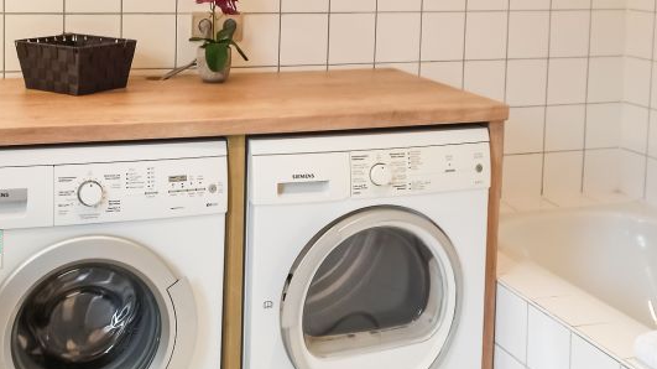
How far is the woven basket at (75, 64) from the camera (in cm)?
238.7
